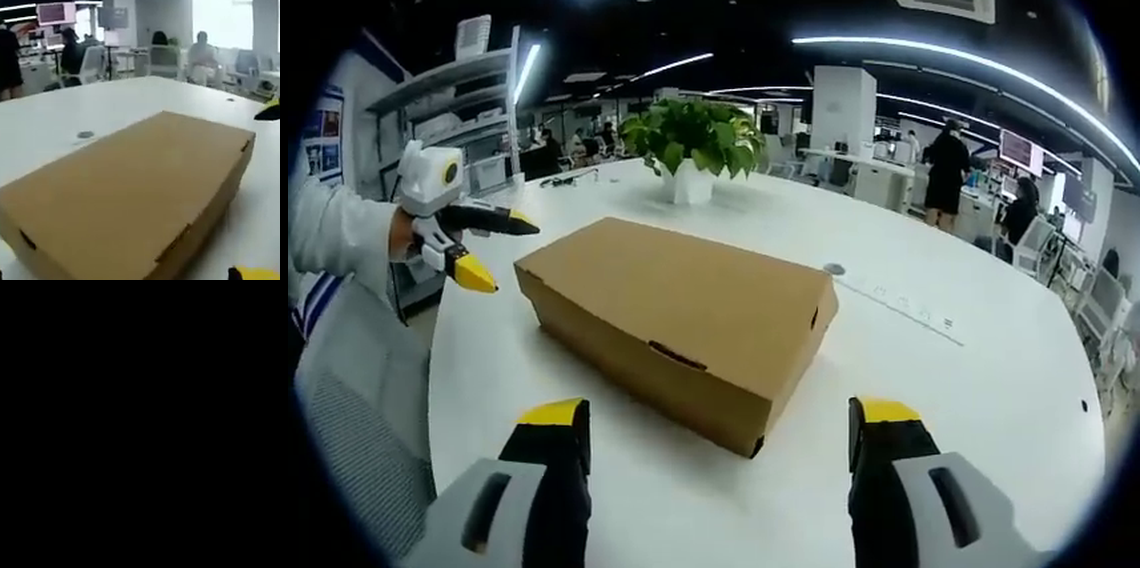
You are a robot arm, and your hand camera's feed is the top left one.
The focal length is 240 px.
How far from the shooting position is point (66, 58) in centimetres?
272.2

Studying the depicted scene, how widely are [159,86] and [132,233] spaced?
0.963 m

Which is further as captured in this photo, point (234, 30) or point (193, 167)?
point (234, 30)

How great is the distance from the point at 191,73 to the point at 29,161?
3.386 meters

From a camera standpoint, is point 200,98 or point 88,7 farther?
point 88,7

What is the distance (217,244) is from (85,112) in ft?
1.823

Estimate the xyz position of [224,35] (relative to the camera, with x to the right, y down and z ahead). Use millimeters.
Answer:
(1923, -2381, 4844)

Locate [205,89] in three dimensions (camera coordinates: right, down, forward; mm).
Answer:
(287, -223, 1022)

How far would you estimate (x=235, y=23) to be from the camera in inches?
180.13

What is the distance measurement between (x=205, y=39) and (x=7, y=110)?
3.237m

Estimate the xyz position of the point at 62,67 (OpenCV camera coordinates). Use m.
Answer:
(-0.927, -0.898, 2.758)

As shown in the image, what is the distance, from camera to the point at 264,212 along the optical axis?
11.70 inches

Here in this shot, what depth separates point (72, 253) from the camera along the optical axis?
0.429 ft

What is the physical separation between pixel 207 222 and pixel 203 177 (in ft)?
0.133

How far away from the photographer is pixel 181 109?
0.728 meters

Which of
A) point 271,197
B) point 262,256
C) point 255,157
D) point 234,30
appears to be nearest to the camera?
point 262,256

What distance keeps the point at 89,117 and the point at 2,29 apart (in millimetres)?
2366

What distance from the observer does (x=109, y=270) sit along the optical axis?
0.121 metres

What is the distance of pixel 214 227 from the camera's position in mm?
274

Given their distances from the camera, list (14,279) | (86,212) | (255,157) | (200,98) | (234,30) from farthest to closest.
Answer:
(234,30) → (200,98) → (255,157) → (14,279) → (86,212)

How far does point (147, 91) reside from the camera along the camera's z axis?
0.973 m

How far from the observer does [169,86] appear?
1.055 meters

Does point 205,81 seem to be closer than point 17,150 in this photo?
No
